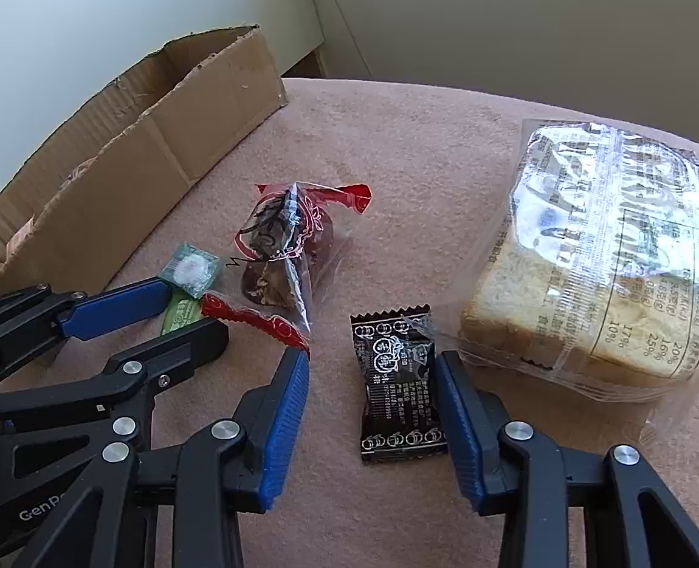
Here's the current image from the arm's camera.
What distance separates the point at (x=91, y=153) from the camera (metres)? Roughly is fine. That's 0.26 m.
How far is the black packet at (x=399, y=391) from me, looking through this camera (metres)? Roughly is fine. Estimated at 0.11 m.
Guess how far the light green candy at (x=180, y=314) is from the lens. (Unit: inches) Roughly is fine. The light green candy at (x=180, y=314) sits about 6 in away.
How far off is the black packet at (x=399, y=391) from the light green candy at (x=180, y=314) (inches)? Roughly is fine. The distance is about 4 in.
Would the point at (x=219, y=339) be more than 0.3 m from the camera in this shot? no
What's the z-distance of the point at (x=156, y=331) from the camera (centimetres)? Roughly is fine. I'd estimate 16 cm.
